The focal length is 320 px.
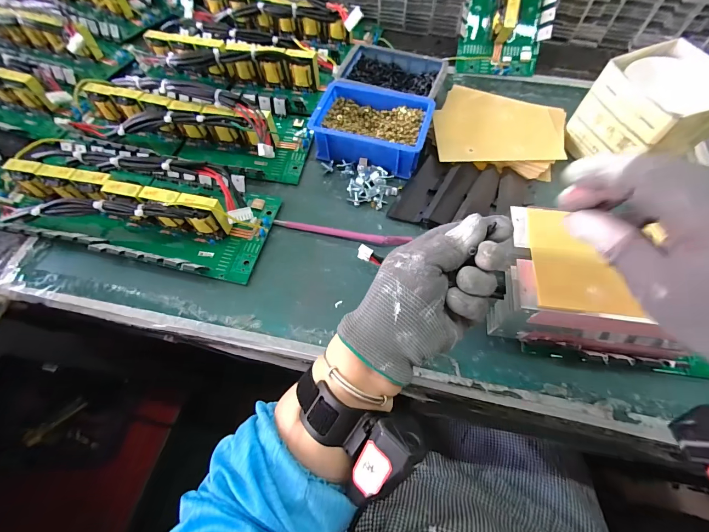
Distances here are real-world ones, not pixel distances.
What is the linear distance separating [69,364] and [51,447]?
323mm

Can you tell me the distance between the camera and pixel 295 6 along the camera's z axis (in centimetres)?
52.8

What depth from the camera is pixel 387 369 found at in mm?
230

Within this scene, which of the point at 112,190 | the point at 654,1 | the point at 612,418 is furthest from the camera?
the point at 654,1

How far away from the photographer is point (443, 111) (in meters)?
0.457

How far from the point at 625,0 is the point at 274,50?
0.537 metres

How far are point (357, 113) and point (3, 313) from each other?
49.8 cm

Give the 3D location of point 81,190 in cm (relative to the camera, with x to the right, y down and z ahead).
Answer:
(-32.8, -9.1, 39.2)

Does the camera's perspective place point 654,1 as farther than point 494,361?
Yes

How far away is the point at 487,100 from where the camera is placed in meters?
0.463

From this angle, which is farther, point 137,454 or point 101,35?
point 137,454

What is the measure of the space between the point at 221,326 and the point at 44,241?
273mm

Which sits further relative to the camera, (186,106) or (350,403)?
(186,106)

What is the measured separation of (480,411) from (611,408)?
0.114 meters

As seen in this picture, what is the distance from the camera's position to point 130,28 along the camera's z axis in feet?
2.084

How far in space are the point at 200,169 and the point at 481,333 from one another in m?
0.359

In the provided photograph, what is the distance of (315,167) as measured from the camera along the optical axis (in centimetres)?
44.8

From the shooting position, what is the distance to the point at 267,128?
16.34 inches

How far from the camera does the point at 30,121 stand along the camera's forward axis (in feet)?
1.699

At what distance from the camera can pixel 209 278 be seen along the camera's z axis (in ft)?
1.230

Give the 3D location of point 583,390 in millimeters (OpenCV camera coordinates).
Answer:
(217, 119, 308)

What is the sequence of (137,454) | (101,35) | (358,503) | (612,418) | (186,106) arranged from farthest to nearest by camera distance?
(137,454) > (101,35) > (186,106) > (612,418) > (358,503)

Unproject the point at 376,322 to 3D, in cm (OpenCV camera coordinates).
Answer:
(1.6, 4.0, 23.0)
